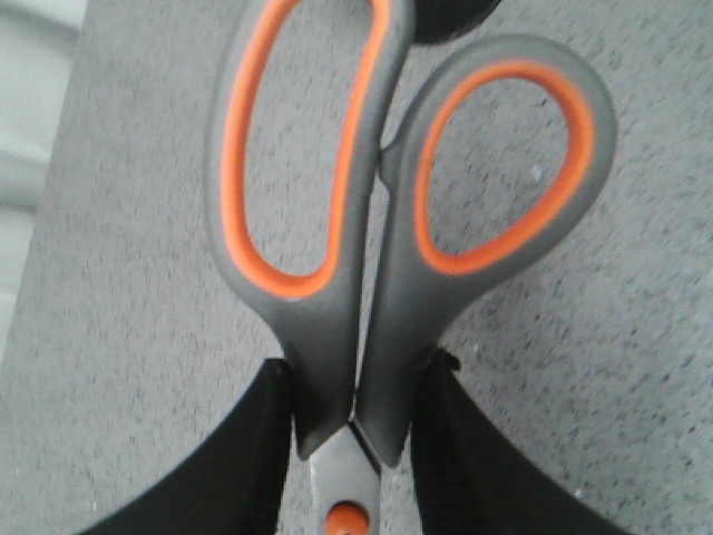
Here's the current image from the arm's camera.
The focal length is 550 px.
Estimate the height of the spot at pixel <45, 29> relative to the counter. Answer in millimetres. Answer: 17
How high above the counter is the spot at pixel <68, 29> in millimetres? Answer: 0
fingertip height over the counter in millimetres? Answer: 168
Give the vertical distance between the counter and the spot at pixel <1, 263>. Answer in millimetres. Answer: 17
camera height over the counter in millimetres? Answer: 275
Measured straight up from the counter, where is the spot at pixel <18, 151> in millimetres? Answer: 20
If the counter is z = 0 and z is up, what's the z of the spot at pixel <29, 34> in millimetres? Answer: 31
